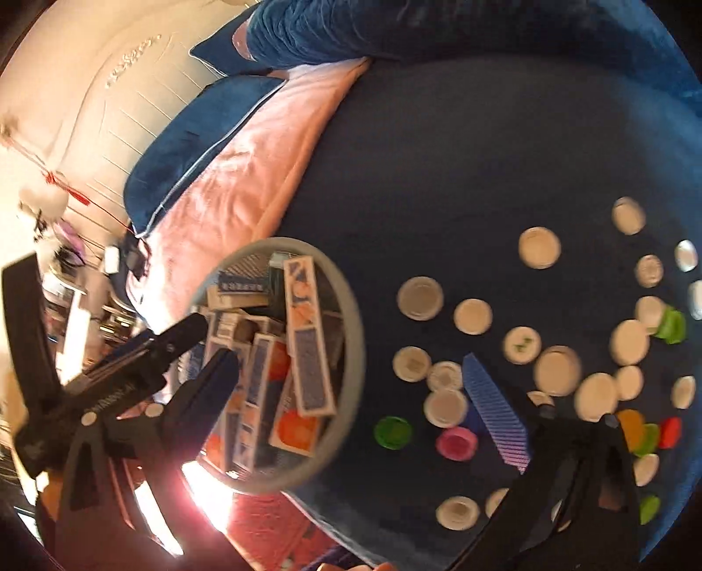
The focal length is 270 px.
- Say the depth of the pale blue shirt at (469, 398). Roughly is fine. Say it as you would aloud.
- pale blue shirt not visible
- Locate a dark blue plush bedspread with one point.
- (461, 167)
